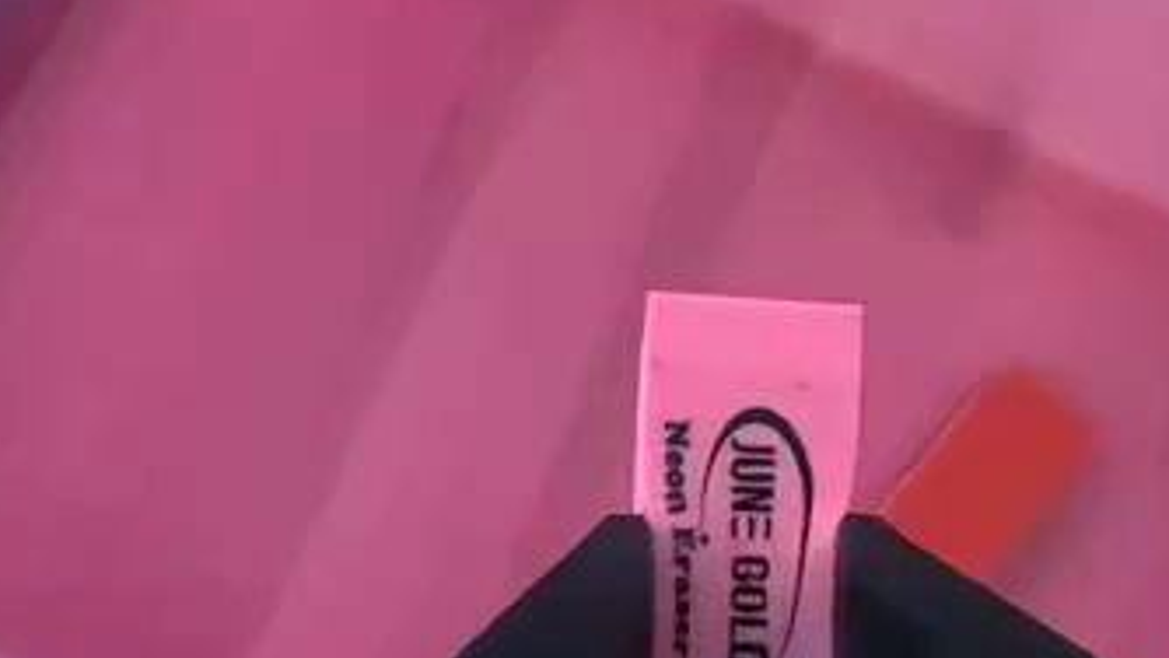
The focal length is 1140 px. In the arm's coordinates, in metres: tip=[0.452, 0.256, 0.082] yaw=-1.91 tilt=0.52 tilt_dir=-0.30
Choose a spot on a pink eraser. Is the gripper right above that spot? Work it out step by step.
Pink eraser: pixel (754, 495)
Going straight down, the gripper lands at: (756, 576)
Gap right in the picture ≈ -0.001 m
Gap up in the picture ≈ 0.007 m
Picture right, in the arm's axes = (cos(yaw), sin(yaw)) = (cos(-1.91), sin(-1.91)) = (-0.333, -0.943)
Picture up, in the arm's axes = (-sin(yaw), cos(yaw)) = (0.943, -0.333)
Move = gap right × picture right + gap up × picture up = -0.001 × (-0.333, -0.943) + 0.007 × (0.943, -0.333) = (0.007, -0.001) m
New position = tip + move = (0.452, 0.256) + (0.007, -0.001) = (0.459, 0.255) m
Length of the move = √(0.007² + (-0.001)²) = 0.007 m
Lined up (within 0.02 m)? 0.007 < 0.02, so yes
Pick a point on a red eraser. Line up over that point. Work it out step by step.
Red eraser: pixel (995, 467)
Going straight down, the gripper lands at: (756, 576)
Gap right in the picture ≈ 0.045 m
Gap up in the picture ≈ 0.017 m
Picture right, in the arm's axes = (cos(yaw), sin(yaw)) = (cos(-1.91), sin(-1.91)) = (-0.333, -0.943)
Picture up, in the arm's axes = (-sin(yaw), cos(yaw)) = (0.943, -0.333)
Move = gap right × picture right + gap up × picture up = 0.045 × (-0.333, -0.943) + 0.017 × (0.943, -0.333) = (0.001, -0.048) m
New position = tip + move = (0.452, 0.256) + (0.001, -0.048) = (0.453, 0.208) m
Length of the move = √(0.001² + (-0.048)²) = 0.048 m
Lined up before moving (within 0.02 m)? 0.048 ≥ 0.02, so no
